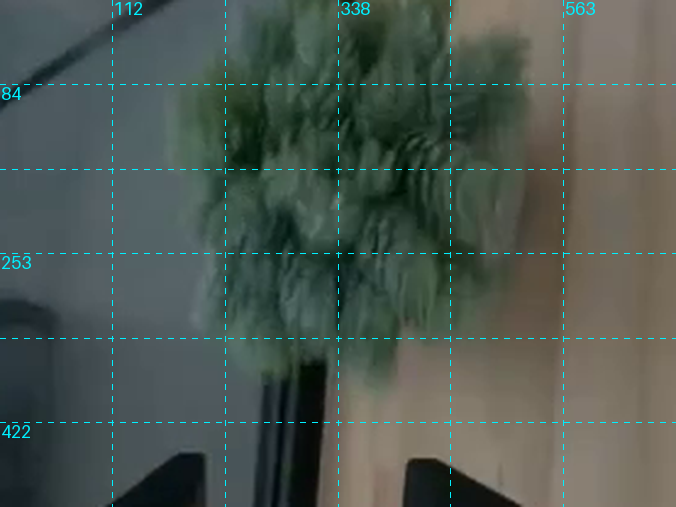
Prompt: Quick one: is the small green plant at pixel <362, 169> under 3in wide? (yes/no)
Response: No.

